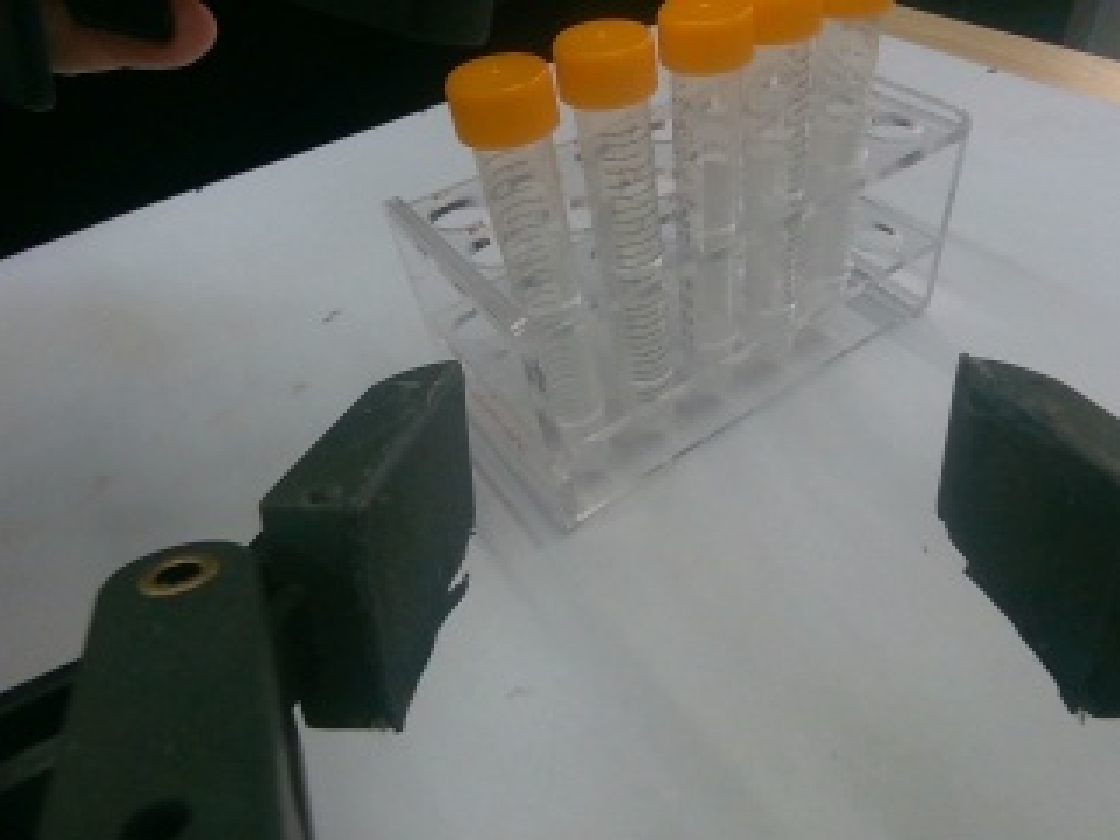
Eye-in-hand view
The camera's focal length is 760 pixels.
**Question:** How wide do my fingers need to spread to hold the orange cap at pixel (502, 96), in millimeters?
**Answer:** Approximately 19 mm

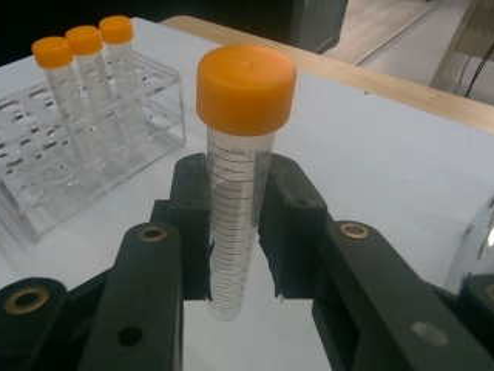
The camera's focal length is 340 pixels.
**Question:** How wide do my fingers need to spread to hold the orange screw cap at pixel (84, 34), in millimeters?
**Answer:** Approximately 18 mm

